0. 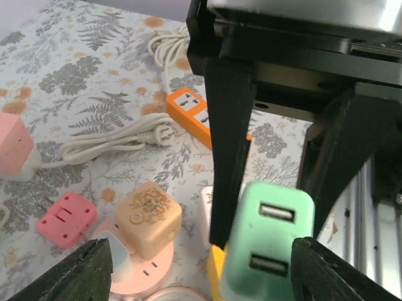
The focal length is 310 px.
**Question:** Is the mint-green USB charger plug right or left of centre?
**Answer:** Right

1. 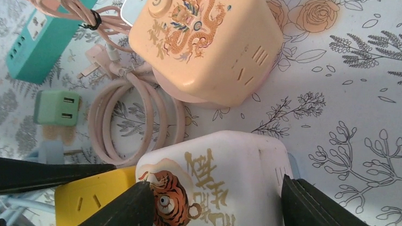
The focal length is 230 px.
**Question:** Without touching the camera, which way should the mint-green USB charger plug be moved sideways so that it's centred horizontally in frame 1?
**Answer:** Right

